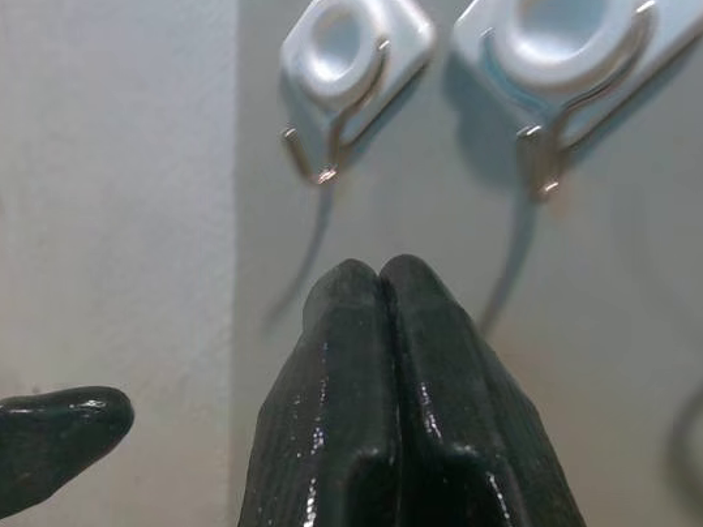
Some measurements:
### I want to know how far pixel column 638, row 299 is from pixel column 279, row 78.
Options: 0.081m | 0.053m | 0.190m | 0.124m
0.124m

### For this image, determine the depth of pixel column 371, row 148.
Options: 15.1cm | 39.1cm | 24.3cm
15.1cm

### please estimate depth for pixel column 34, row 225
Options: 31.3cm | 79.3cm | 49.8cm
31.3cm

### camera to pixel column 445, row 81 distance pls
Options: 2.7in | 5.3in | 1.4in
5.3in

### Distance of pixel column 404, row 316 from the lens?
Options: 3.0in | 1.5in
3.0in

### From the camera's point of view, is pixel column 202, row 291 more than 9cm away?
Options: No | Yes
Yes

